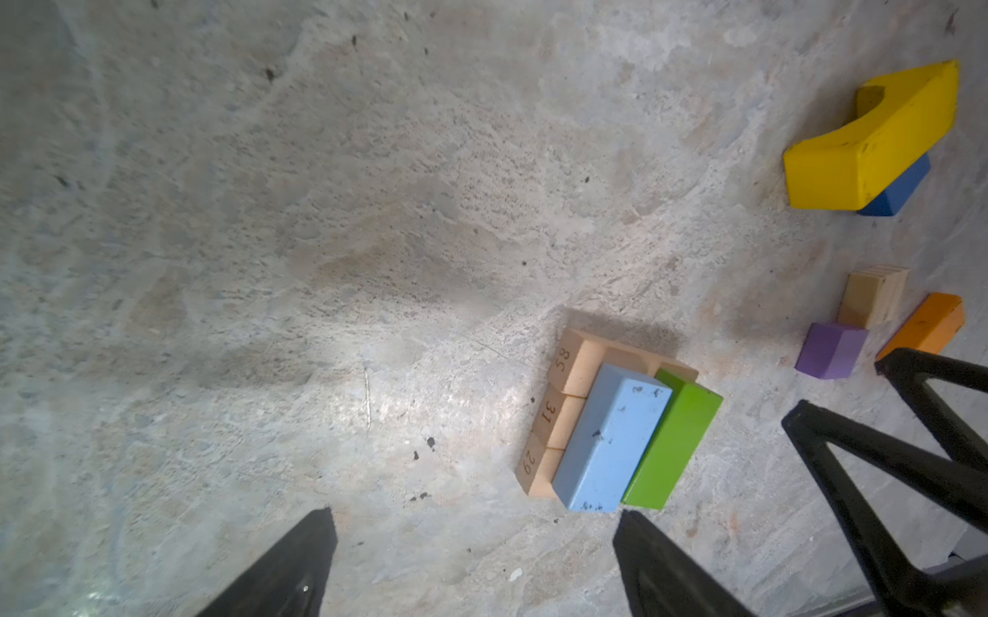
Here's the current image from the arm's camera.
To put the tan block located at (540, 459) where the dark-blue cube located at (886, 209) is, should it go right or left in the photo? right
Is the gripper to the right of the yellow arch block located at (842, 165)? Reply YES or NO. NO.
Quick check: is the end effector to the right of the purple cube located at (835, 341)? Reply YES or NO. NO.
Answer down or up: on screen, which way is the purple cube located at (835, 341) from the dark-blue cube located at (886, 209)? down
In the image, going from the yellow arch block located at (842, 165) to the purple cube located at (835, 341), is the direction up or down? down
